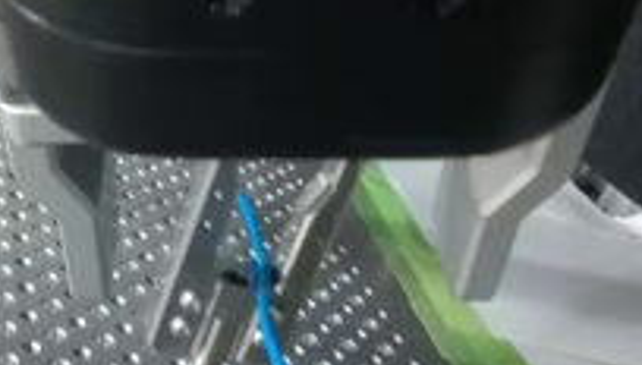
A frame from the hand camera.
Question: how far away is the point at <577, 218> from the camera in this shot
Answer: about 31.1 inches

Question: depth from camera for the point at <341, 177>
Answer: about 7.8 inches

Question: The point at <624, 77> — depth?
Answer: about 35.6 inches

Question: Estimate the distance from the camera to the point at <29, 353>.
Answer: about 13.8 inches

